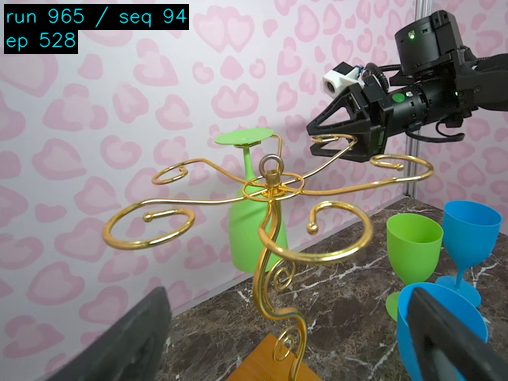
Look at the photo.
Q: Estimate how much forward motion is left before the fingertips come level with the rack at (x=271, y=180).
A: 12.1 cm
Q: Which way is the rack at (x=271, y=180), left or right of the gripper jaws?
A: left
